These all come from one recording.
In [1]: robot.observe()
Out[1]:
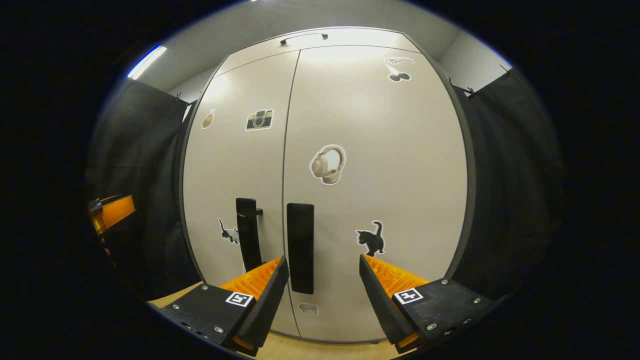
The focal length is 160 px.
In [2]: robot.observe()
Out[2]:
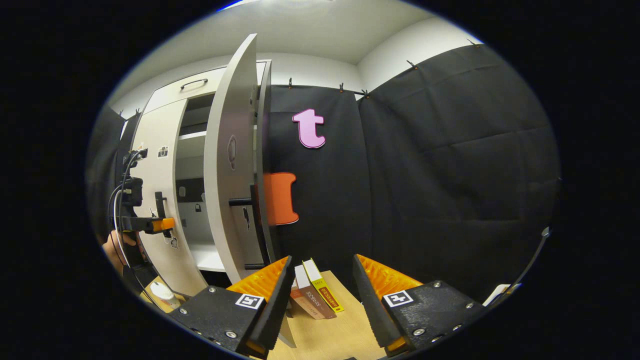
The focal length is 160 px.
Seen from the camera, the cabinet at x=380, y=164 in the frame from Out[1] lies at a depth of 188 mm.
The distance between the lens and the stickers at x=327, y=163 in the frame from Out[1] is 200 mm.
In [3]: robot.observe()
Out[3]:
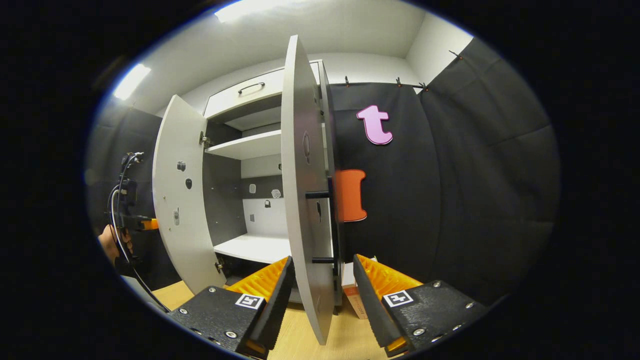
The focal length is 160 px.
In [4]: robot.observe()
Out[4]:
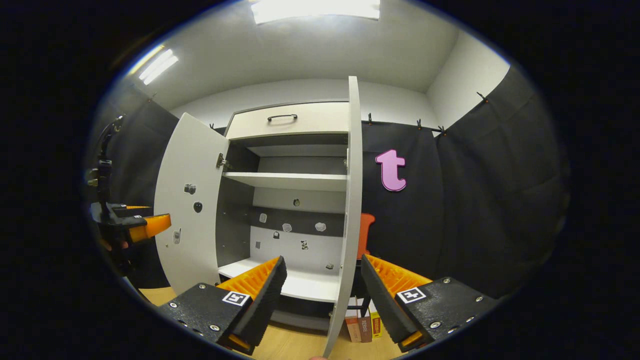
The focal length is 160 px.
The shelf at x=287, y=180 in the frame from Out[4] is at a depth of 532 mm.
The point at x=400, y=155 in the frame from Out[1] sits 183 mm from the camera.
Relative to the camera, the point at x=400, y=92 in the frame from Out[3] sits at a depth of 834 mm.
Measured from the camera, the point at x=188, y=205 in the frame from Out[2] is 552 mm away.
